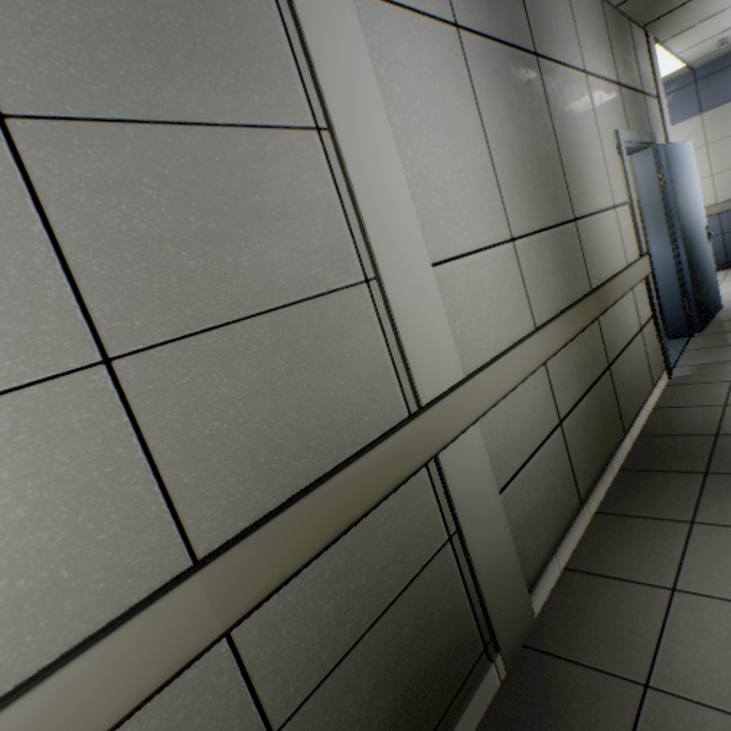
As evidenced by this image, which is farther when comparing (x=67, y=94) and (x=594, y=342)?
(x=594, y=342)

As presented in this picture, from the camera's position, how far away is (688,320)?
192 inches

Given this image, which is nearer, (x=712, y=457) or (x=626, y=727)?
(x=626, y=727)

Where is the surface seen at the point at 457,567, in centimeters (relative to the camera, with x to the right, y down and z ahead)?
(35, 75, 169)

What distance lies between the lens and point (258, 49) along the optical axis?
1.34m

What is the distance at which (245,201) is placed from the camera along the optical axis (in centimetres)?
125

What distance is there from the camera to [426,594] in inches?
61.2

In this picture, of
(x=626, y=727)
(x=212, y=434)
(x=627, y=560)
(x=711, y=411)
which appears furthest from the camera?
(x=711, y=411)

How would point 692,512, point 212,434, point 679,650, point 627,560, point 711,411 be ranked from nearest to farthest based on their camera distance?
1. point 212,434
2. point 679,650
3. point 627,560
4. point 692,512
5. point 711,411

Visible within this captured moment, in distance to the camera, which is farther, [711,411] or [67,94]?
[711,411]

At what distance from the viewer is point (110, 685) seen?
2.89ft

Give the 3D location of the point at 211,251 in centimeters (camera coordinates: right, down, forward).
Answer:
(-38, -28, 117)

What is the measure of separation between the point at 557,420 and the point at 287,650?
5.87 feet

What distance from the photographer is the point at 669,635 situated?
66.7 inches

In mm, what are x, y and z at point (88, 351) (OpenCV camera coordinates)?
(-554, -28, 962)

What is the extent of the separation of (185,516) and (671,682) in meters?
1.71

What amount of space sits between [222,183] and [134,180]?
8.5 inches

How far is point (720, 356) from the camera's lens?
4120mm

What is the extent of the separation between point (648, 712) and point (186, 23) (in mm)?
2450

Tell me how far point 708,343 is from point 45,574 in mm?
5542

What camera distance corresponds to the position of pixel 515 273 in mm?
2265

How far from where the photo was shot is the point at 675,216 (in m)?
4.68

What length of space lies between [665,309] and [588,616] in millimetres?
4211
